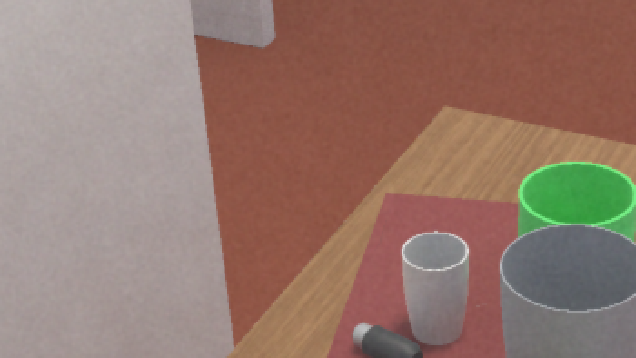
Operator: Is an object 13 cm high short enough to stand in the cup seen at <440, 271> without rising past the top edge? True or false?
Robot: false
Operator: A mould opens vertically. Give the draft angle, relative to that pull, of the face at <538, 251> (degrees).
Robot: ~1°
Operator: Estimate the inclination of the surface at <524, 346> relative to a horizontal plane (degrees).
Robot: ~86°
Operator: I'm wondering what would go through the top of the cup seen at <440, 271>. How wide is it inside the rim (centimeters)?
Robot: ~4 cm
